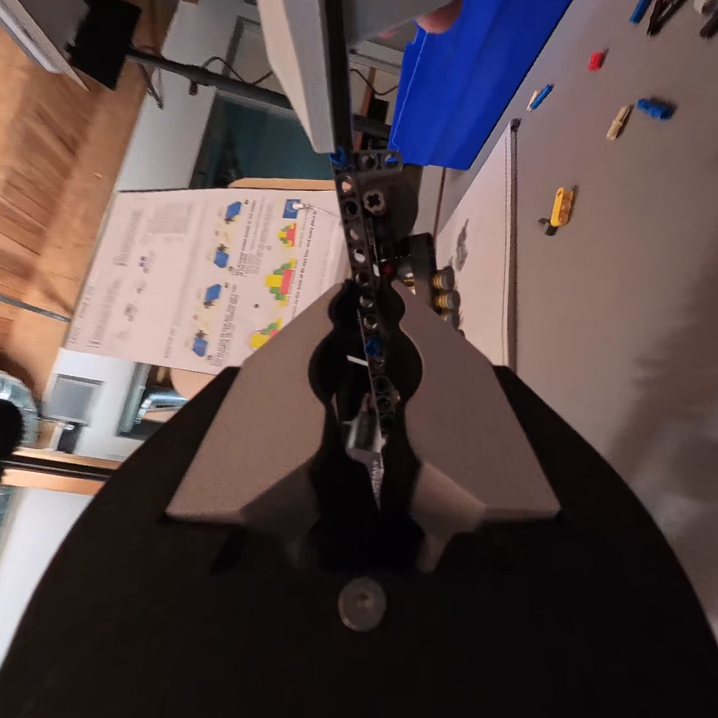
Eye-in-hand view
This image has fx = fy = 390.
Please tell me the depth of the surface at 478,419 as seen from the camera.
82 millimeters
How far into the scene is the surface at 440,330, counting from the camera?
108 millimeters
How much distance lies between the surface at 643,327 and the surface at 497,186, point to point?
234 millimeters
